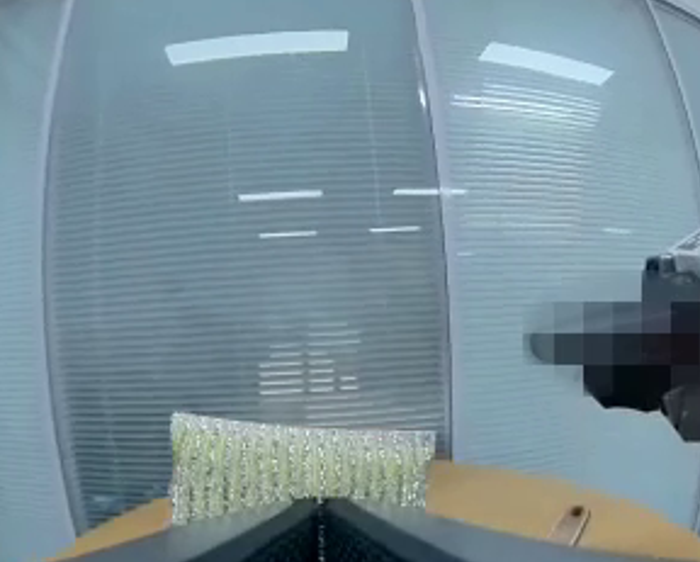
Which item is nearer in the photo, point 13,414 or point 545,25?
point 13,414

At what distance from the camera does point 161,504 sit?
59.0 cm

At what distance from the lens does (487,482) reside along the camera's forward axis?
677mm

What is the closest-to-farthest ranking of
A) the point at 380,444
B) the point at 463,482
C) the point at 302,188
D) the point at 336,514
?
the point at 336,514
the point at 380,444
the point at 463,482
the point at 302,188

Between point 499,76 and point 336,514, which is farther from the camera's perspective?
point 499,76

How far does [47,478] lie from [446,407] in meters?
1.162

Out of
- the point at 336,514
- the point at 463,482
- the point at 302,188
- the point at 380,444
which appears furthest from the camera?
the point at 302,188

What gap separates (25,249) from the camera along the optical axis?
2.660 feet

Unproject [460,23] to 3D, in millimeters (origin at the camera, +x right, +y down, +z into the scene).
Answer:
(365, -830, 1054)

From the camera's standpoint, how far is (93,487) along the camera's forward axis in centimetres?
78.6

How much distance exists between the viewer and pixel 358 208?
3.128 feet

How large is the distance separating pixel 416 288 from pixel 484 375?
0.303 m

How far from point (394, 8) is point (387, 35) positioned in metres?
0.118

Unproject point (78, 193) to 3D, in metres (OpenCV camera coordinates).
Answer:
(-0.743, -0.260, 0.855)

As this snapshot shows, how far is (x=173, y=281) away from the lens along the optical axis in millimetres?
874

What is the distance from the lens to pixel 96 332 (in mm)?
831

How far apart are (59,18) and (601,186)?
6.087ft

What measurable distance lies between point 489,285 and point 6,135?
151.9 cm

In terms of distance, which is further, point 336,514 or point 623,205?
point 623,205

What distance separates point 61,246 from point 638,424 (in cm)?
182.3

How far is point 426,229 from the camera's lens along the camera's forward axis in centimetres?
97.1

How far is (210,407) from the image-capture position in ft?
2.808

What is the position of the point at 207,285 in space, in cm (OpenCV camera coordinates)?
(-36.0, 0.9, 88.5)
